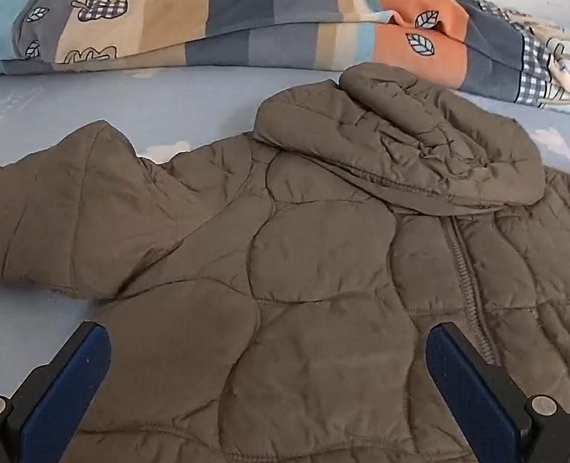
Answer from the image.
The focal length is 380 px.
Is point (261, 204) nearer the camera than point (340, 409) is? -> No.
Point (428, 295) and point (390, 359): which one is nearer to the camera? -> Point (390, 359).
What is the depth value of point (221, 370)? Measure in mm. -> 189 mm.
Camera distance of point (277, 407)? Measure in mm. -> 174 mm.
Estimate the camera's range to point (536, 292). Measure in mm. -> 238 mm.
